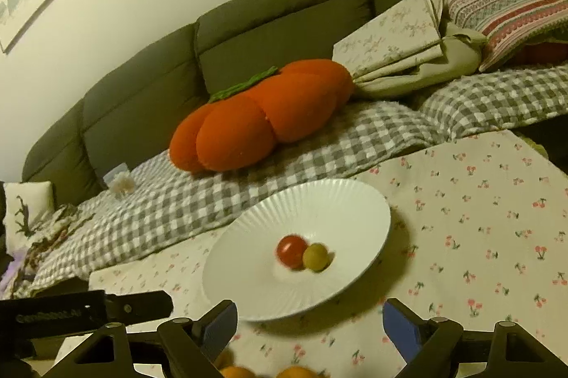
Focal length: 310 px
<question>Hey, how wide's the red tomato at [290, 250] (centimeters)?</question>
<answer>About 2.8 cm</answer>
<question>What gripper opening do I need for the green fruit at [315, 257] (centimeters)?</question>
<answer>About 2.6 cm</answer>
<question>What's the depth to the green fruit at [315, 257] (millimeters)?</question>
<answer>About 309 mm</answer>
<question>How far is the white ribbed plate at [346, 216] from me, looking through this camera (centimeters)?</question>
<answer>About 34.6 cm</answer>
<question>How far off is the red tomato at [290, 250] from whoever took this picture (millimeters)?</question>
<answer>About 322 mm</answer>
